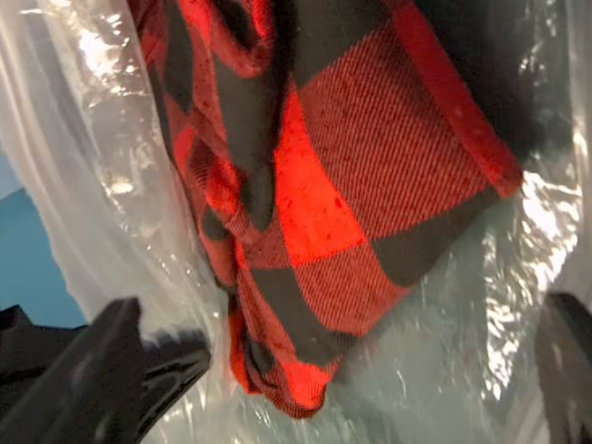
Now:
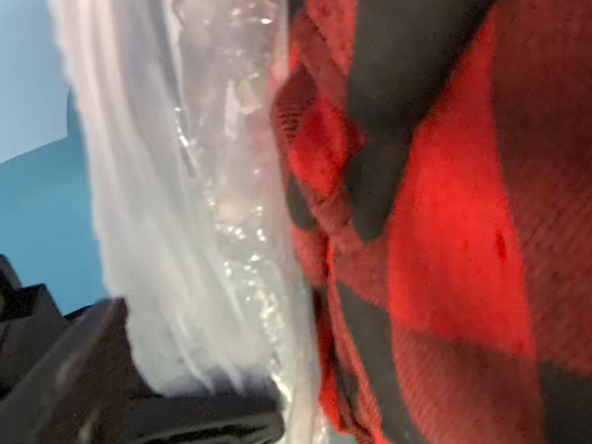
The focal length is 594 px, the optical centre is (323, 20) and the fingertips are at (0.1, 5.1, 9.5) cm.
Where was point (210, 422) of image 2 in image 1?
[160, 364]
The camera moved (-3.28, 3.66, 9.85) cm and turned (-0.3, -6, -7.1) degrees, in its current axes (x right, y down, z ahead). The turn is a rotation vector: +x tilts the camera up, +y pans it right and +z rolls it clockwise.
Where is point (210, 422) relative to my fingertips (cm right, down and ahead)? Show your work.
In image 1: (160, 364)
Lens distortion: small, but non-square pixels can throw off triangulation
Depth by eye ≈ 16.7 cm
Right of the camera ≈ -3.2 cm
Down from the camera ≈ 10.6 cm
From the fingertips = (right, down, depth) − fingertips = (-3.2, 10.6, 16.7) − (0.1, 5.1, 9.5) = (-3.3, 5.5, 7.2) cm
Between the fingers? no
